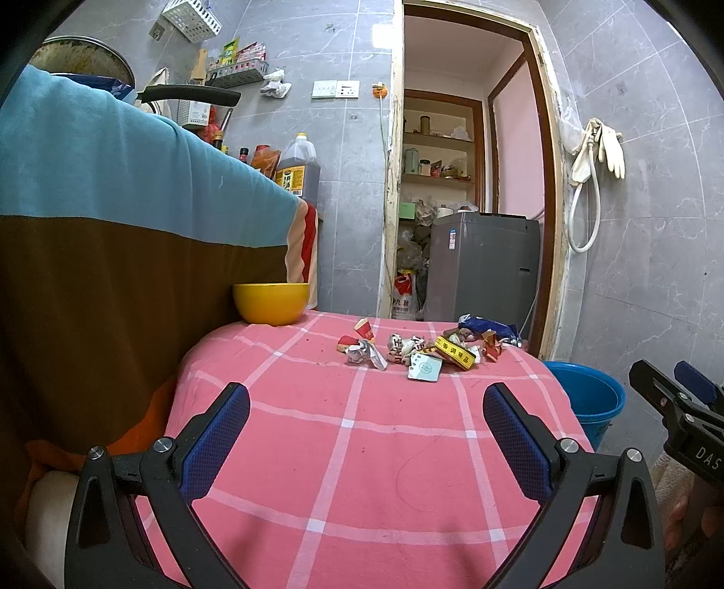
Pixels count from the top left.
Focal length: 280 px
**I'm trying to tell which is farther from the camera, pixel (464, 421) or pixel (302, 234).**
pixel (302, 234)

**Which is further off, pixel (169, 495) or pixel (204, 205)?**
pixel (204, 205)

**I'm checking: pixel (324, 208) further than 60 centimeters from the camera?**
yes

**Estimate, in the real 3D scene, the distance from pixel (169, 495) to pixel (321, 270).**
about 89.5 centimeters

